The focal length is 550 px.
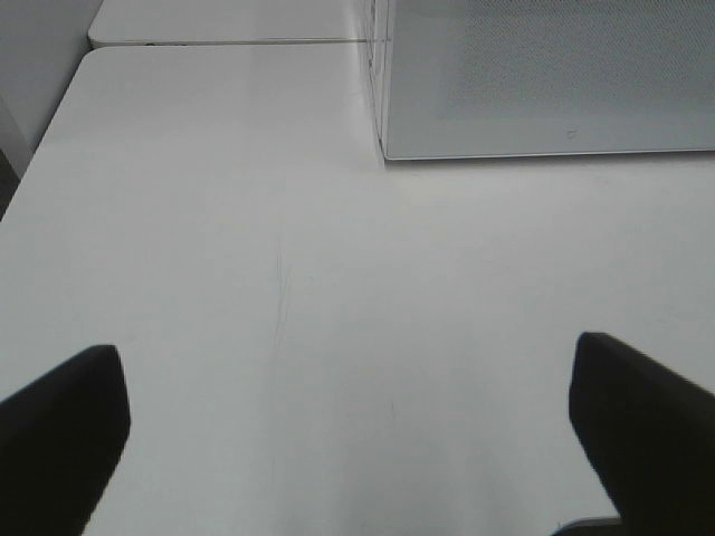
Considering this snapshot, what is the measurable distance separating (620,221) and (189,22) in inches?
25.69

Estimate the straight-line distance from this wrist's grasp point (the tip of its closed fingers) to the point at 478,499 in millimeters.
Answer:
265

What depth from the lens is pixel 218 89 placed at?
2.217 feet

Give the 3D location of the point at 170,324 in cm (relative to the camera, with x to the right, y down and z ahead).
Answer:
(-14.5, 6.3, 43.4)

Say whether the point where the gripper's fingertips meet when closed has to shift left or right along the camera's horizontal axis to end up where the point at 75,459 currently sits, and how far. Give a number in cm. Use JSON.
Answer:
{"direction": "left", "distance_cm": 5.0}

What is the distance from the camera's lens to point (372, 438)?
36.9 centimetres

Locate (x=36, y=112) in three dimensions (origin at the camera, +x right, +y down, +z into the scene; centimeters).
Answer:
(-36.3, -14.9, 63.3)

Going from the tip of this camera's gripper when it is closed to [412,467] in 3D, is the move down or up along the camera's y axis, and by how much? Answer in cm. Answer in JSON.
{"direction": "down", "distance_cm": 11.2}

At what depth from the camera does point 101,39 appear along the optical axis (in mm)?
785

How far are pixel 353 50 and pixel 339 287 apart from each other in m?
0.407

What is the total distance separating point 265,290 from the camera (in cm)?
45.6

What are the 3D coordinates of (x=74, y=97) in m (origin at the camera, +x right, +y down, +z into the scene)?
(-0.337, -0.175, 0.667)

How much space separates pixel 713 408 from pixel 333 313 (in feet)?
1.181

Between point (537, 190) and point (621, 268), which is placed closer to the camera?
point (621, 268)

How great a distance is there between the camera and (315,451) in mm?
363

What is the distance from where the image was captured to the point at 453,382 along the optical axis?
1.299 ft

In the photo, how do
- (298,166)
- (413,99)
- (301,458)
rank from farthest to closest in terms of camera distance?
1. (298,166)
2. (413,99)
3. (301,458)

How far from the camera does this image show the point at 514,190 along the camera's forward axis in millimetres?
534

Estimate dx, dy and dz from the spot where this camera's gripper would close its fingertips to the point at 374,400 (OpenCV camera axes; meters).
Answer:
(0.014, 0.078, 0.266)

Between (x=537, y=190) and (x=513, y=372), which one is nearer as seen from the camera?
(x=513, y=372)

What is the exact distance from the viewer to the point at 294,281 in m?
0.462

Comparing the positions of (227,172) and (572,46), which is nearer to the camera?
(572,46)

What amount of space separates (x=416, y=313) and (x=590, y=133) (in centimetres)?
26.5

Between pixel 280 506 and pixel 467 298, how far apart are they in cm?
20.9

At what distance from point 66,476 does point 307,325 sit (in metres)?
0.335

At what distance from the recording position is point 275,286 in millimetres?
459

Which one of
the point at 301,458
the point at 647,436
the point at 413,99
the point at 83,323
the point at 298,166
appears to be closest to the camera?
the point at 647,436
